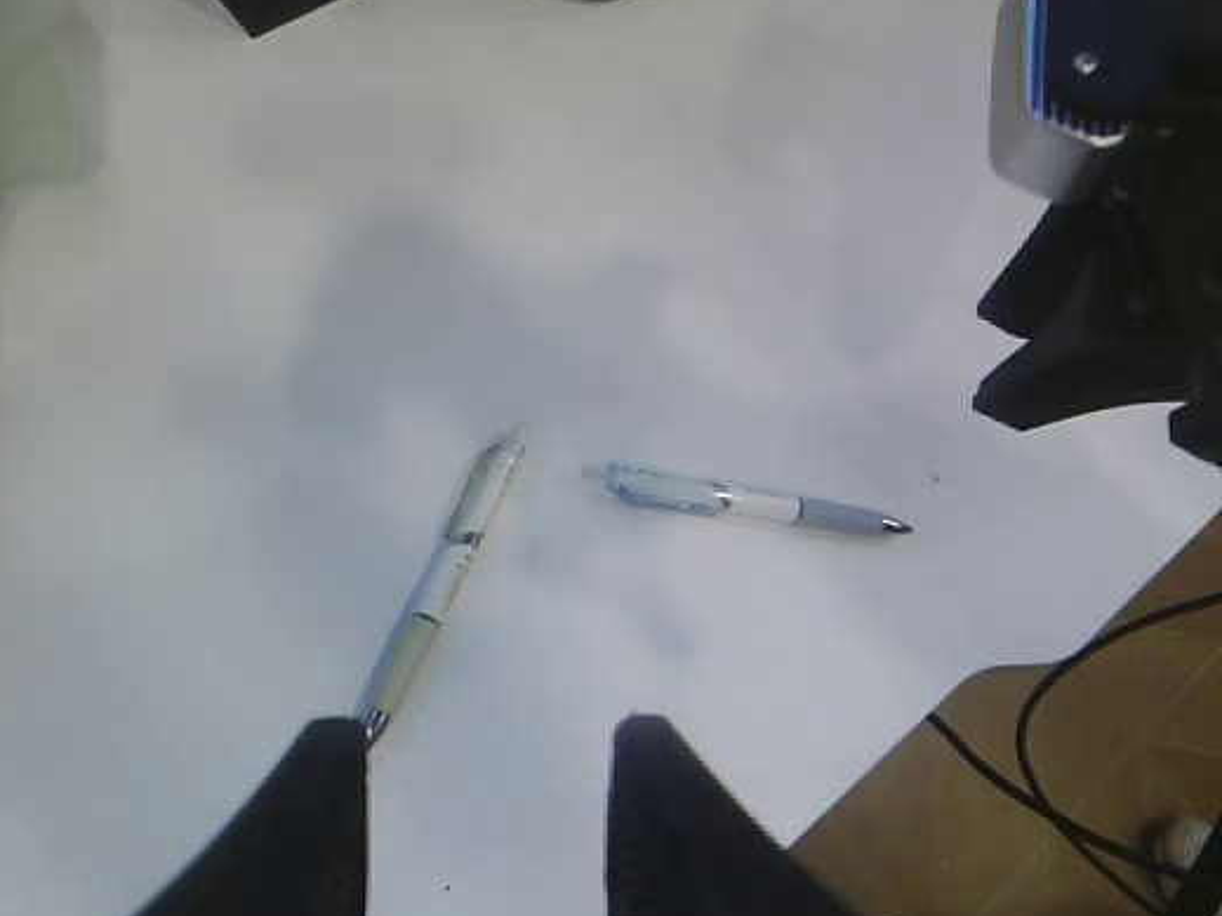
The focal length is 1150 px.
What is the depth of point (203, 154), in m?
0.49
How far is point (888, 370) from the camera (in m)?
0.54
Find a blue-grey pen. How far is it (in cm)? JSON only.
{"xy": [634, 486], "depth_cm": 47.8}
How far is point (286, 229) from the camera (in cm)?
48.4
